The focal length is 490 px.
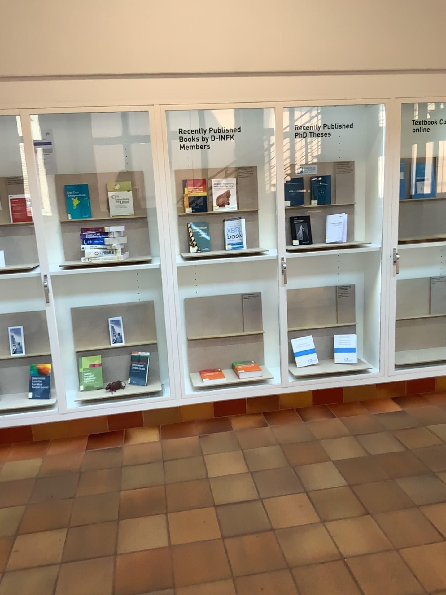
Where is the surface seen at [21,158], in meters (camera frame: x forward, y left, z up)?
(3.38, 1.38, 0.91)

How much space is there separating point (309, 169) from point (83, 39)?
177 centimetres

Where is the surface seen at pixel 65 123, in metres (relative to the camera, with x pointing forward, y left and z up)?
(3.40, 1.08, 1.15)

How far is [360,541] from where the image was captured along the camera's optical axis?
2.26 m

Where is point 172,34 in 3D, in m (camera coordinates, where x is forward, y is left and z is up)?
(3.01, 0.31, 1.56)

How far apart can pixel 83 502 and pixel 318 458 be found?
4.48 ft

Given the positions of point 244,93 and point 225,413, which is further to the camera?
point 225,413

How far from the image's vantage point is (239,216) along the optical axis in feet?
12.1

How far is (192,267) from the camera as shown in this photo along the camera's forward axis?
3730 mm

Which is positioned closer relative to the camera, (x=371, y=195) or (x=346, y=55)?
(x=346, y=55)

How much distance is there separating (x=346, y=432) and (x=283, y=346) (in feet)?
2.75

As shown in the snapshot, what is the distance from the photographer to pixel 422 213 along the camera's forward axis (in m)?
3.94

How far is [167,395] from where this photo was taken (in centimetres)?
357

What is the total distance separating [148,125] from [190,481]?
2171mm

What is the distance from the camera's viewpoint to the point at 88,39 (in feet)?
9.64

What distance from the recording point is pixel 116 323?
12.2 feet

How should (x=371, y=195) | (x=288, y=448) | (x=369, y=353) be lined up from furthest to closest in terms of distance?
(x=369, y=353)
(x=371, y=195)
(x=288, y=448)

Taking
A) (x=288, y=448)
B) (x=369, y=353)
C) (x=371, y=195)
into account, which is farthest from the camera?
(x=369, y=353)

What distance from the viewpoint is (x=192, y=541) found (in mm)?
2318

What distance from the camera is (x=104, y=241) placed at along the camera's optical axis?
353 cm

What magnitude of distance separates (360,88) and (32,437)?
3.21 m

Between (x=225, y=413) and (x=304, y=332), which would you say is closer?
(x=225, y=413)

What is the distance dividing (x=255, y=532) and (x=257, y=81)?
8.59 ft
